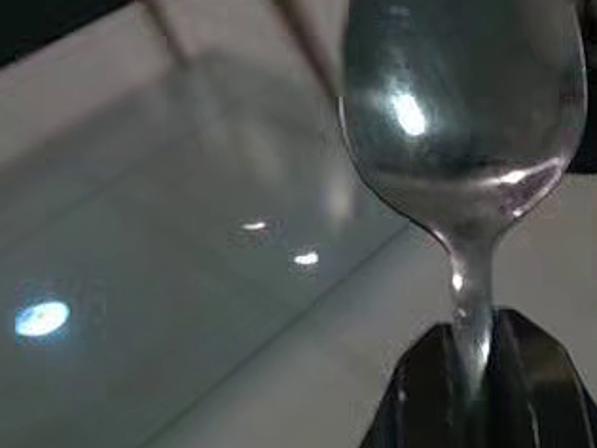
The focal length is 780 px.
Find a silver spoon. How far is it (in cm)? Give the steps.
Position in the image: (463, 50)
Edges: (343, 127), (580, 127)
Size in the image = 580 - 343 = 237 px
Real size ≈ 3.8 cm
Distance = focal length × real size / size in the image = 780 × 3.8 / 237 = 12.5 cm
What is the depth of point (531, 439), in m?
0.076
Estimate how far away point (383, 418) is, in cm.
8.9
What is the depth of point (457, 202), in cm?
11.9
